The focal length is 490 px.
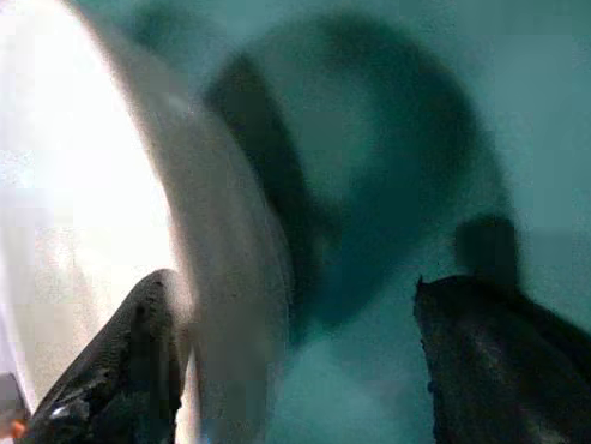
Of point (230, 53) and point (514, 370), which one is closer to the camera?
point (514, 370)

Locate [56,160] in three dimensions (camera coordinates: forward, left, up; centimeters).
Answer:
(17.1, 8.7, 2.3)

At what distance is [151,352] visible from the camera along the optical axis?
0.078 meters

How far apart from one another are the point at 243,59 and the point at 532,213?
0.096 metres

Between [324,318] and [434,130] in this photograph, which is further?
[324,318]

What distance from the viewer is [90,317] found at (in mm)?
189

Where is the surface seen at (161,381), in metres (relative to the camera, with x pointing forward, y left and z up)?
(0.079, 0.023, -0.027)

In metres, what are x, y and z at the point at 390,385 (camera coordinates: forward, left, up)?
(0.123, -0.024, -0.042)

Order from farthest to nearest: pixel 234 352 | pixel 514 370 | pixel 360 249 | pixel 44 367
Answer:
1. pixel 44 367
2. pixel 360 249
3. pixel 234 352
4. pixel 514 370

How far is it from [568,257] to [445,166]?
3.0cm

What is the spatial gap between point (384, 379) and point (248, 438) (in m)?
0.042

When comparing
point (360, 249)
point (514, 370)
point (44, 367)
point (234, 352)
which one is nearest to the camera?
point (514, 370)

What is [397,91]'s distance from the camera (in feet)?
0.364

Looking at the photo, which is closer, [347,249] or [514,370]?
[514,370]

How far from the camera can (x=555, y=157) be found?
0.279ft

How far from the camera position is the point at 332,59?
0.123m

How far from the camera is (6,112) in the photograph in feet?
0.497

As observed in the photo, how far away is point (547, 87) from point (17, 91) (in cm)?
14.2

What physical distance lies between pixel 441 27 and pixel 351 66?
2.7 cm

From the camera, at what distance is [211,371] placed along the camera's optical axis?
86 millimetres

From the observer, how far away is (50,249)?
0.186 metres

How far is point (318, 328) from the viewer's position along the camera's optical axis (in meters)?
0.140
